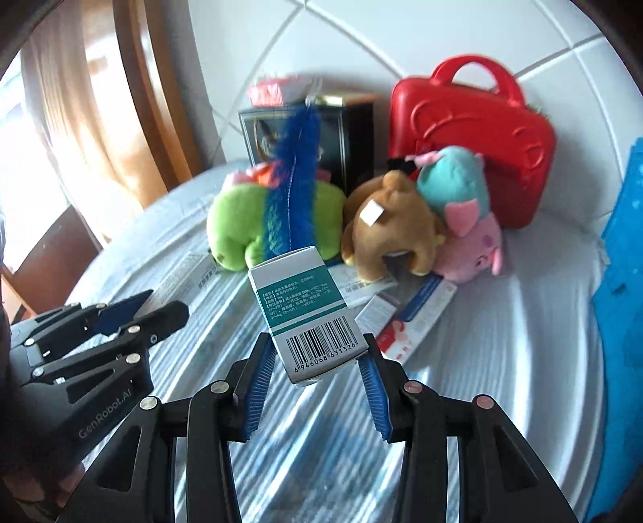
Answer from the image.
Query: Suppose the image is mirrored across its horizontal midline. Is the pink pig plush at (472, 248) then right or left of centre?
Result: right
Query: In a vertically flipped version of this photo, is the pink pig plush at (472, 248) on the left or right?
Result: right
